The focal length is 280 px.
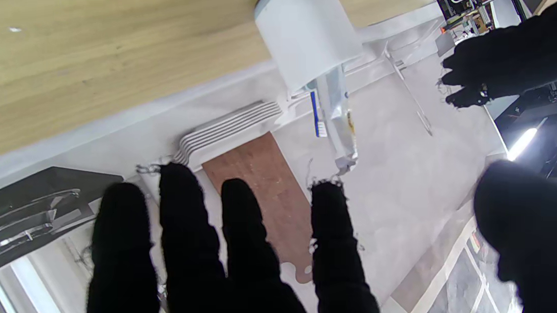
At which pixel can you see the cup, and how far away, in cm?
(307, 27), 30.6 cm

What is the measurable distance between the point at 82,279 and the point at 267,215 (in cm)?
32.8

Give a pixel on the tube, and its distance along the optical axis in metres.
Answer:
(339, 119), 0.308 metres

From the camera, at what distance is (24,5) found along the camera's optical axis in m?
0.18

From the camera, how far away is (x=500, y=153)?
99.7cm

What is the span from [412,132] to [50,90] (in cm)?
84.8

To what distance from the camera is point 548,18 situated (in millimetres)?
249

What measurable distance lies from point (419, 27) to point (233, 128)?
812 mm

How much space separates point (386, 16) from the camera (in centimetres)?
77.6

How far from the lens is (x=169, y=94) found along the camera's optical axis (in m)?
0.49

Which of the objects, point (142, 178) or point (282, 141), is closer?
point (142, 178)

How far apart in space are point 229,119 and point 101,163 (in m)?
0.23

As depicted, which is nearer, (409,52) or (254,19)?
(254,19)

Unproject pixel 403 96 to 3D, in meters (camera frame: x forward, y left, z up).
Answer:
(0.853, -0.391, 0.188)

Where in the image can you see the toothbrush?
[315, 114]

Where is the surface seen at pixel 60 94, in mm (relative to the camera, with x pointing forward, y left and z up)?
(304, 233, 66)

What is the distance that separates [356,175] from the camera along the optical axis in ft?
2.37

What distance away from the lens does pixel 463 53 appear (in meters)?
0.32

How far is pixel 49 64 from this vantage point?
0.807 feet

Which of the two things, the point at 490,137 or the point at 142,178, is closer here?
the point at 142,178
